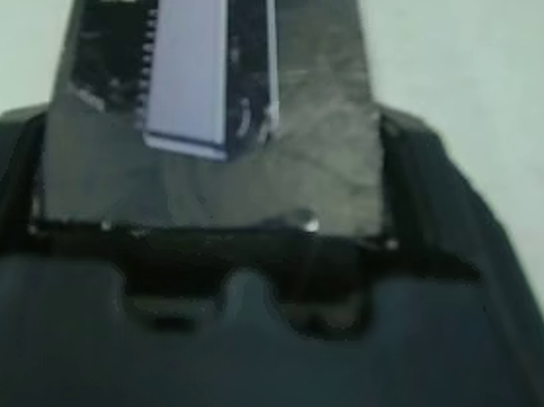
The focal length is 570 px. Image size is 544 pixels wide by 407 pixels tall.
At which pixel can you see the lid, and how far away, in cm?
(207, 8), 9.6 cm

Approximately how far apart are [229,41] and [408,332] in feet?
0.185

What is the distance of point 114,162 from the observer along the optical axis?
0.079 m

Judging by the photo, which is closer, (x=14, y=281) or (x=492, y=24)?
(x=14, y=281)

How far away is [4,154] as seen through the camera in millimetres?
81

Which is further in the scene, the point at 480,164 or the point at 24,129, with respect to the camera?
the point at 480,164

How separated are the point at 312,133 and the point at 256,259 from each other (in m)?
0.022

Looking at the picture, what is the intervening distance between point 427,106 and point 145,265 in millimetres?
83

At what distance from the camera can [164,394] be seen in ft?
0.157

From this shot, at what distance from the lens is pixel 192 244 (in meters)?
0.076

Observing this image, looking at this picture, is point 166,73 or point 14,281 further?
point 166,73

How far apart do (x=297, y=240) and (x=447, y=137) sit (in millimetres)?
65

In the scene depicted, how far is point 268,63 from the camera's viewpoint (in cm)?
9.1

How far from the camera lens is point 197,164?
0.264 feet

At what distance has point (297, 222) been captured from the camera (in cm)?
7.8

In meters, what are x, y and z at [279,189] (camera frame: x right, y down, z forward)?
(0.001, -0.002, 0.080)

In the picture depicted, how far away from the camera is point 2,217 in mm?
73

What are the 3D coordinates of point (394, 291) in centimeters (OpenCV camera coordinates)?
(1.2, 0.9, 6.0)
